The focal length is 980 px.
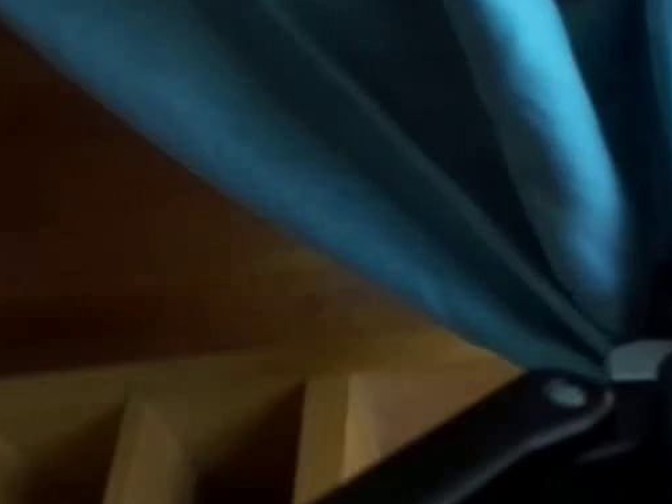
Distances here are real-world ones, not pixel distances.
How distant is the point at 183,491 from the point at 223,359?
0.05 m

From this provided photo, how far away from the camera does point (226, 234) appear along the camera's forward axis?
1.902ft

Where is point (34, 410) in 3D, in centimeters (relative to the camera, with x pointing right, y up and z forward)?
(-11.1, -5.9, 40.6)

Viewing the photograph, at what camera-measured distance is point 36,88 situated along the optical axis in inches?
19.94

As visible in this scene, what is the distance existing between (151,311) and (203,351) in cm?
4.5

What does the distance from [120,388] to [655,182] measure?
294mm

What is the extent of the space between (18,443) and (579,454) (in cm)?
33.4

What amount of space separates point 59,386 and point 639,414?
0.33m

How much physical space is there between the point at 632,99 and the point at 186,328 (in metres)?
0.51

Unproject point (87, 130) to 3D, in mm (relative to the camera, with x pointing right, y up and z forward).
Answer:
(-122, 62, 526)

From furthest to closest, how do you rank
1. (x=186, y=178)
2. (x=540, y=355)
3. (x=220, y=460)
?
(x=186, y=178) > (x=220, y=460) > (x=540, y=355)

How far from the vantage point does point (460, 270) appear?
17.1cm

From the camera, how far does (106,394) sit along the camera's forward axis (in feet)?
1.33

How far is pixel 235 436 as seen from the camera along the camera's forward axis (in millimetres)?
414

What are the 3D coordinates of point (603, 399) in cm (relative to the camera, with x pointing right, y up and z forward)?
(3.3, -1.8, 11.8)

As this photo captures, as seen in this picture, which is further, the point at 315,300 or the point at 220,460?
the point at 315,300

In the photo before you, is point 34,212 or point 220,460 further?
point 34,212

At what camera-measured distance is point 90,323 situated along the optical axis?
644mm

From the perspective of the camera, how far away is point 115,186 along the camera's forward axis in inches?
21.85

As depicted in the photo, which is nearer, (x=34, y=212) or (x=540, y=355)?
(x=540, y=355)

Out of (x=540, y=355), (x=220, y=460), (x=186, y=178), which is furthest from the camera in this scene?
(x=186, y=178)

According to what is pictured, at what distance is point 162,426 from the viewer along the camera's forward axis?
0.40 metres

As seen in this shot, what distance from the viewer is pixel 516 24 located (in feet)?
0.47
